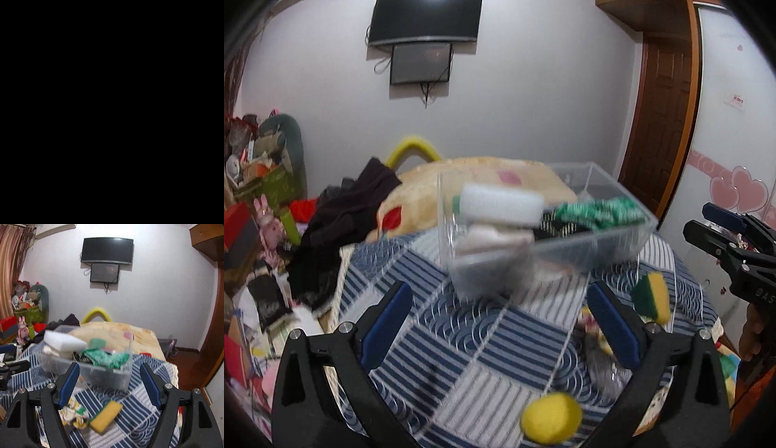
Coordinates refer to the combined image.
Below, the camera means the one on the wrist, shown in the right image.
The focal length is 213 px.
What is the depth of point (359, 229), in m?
0.558
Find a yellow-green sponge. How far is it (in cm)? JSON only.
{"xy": [650, 298], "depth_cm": 18.3}
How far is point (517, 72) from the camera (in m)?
1.249
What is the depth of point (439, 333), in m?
0.179
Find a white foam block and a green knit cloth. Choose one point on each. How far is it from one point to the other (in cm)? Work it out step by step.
White foam block: at (500, 207), depth ≈ 18.3 cm
Green knit cloth: at (600, 214), depth ≈ 22.7 cm
Difference across the image ≈ 11.6 cm
Depth difference = 22.7 - 18.3 = 4.4 cm
Total distance = √(difference across the image² + depth difference²) = √(11.6² + 4.4²) = 12.4 cm
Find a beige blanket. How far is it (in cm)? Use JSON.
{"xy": [500, 173], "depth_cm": 29.6}
